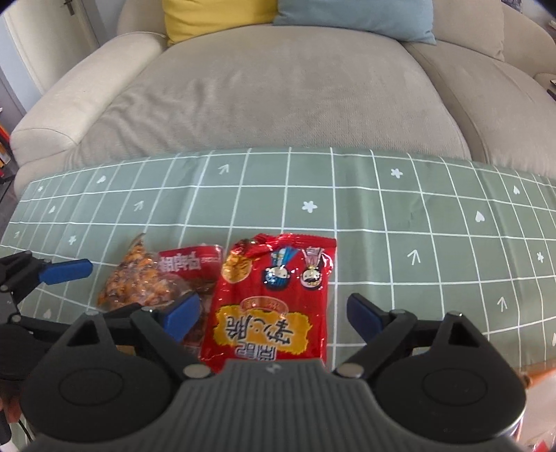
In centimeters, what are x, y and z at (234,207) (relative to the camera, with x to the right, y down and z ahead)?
(-3.8, -2.5, 24.7)

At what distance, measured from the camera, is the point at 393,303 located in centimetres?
18.4

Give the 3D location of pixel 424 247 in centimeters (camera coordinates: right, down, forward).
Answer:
(13.4, 1.2, 20.5)

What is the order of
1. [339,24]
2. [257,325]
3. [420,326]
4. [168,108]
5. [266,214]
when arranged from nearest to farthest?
[420,326], [257,325], [266,214], [168,108], [339,24]

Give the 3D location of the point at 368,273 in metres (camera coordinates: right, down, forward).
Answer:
(0.076, 0.031, 0.200)

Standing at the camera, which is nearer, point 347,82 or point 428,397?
point 428,397

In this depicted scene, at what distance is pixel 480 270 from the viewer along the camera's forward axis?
0.607 ft

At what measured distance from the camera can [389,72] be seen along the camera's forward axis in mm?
363

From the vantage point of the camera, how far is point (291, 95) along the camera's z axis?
1.112 ft

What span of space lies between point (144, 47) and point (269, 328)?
0.883 m

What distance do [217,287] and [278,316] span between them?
0.159ft

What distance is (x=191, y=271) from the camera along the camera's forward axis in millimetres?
198

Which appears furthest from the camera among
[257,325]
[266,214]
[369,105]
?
[369,105]

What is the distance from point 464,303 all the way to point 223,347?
0.648ft

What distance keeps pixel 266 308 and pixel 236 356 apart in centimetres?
3.8

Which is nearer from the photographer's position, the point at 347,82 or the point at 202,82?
the point at 347,82

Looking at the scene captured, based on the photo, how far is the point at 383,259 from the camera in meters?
0.205

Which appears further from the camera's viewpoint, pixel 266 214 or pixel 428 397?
pixel 266 214

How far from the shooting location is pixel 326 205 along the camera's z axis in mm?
238

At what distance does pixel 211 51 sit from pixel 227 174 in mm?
406

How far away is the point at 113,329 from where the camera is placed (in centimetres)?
7.2

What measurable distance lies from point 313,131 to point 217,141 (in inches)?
4.82

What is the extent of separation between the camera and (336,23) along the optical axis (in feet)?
1.586
